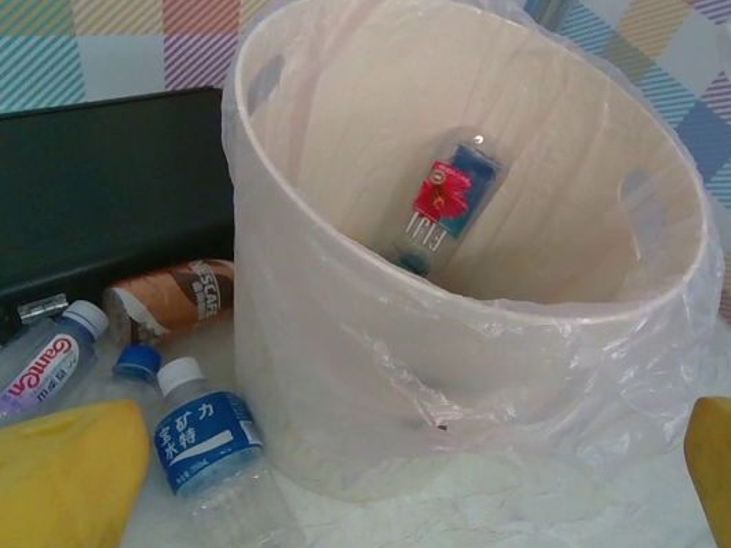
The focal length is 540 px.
Between the claim that the white cap at column 181, row 371 is further left than the pink label at column 47, row 373 and the claim that the pink label at column 47, row 373 is further left than the white cap at column 181, row 371, which is mistaken, the first claim or the second claim?

the first claim

Swinging the camera right or left: which one points it more away from the blue cap at column 138, row 360?

right

If you listed the objects in the order a Hebrew reader scans a line, which comes last, the white cap at column 181, row 371 or the pink label at column 47, row 373?

the pink label

Is the strip of image to the left of the blue cap at column 138, row 360 wider than the strip to its right?

no

